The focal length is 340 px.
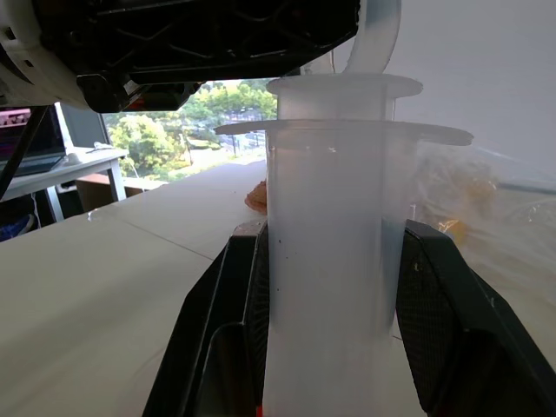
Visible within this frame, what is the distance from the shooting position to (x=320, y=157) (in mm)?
75

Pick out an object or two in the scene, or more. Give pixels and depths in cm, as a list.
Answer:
- syringe (335, 260): 8.0 cm

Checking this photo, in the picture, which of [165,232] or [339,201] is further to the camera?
[165,232]

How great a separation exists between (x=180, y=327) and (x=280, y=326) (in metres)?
0.035

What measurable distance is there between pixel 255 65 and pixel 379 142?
0.133 feet

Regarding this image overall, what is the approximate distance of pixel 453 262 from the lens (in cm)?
6.7

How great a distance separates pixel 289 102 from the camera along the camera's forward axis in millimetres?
79

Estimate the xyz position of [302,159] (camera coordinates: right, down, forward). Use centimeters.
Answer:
(0.6, -1.1, 7.7)

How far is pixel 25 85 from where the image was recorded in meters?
0.134

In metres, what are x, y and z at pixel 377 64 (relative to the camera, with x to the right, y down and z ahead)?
(0.024, -0.034, 0.081)

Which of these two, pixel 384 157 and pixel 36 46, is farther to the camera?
pixel 36 46

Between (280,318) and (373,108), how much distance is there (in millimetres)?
56

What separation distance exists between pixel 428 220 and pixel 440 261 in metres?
0.305

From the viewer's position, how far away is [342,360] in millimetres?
87

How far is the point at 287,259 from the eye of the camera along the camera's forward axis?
0.085 metres

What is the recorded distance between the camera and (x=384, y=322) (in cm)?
8.6

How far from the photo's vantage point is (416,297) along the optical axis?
7.3 centimetres
